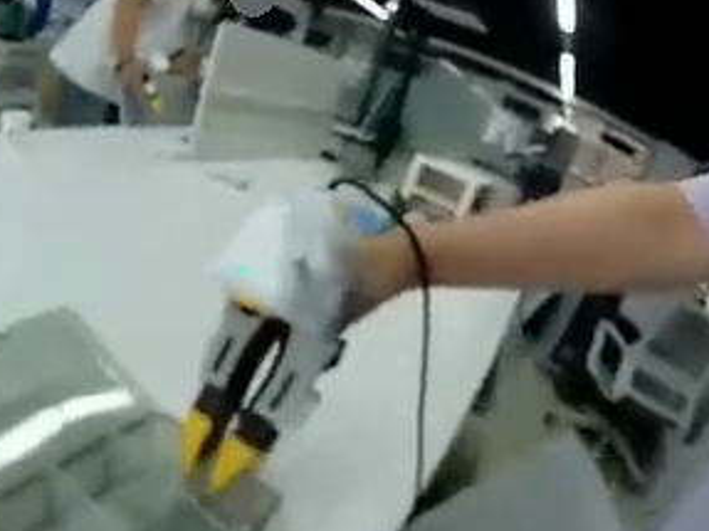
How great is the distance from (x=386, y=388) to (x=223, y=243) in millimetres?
377

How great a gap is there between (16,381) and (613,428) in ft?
8.861

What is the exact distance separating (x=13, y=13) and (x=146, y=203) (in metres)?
3.482

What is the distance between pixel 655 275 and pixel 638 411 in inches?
88.61

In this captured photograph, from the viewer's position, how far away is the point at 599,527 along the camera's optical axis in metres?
0.267

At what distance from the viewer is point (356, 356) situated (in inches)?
25.61

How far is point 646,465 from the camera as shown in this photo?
2.325 meters

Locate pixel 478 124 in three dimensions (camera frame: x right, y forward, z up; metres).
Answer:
(1.404, 5.572, 1.560)

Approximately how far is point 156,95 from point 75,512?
148.5 cm

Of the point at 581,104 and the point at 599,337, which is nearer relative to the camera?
the point at 599,337

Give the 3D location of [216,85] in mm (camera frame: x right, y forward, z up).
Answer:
(-315, 1217, 454)

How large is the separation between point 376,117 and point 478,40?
3.979 meters

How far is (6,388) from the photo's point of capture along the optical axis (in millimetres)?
294

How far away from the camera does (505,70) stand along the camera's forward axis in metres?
5.483

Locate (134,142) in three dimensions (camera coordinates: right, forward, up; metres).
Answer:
(-0.566, 1.299, 0.350)

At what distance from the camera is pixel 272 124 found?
152.6cm

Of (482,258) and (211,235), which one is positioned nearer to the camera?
(482,258)

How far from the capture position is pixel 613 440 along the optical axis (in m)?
2.318

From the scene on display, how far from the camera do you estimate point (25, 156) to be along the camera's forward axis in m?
0.935

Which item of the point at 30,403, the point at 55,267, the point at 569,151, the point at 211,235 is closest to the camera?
the point at 30,403

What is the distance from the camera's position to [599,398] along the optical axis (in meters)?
2.443

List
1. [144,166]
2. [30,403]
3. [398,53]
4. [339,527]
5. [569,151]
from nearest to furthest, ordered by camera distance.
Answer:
[30,403]
[339,527]
[144,166]
[398,53]
[569,151]

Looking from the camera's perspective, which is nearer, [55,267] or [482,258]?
[482,258]
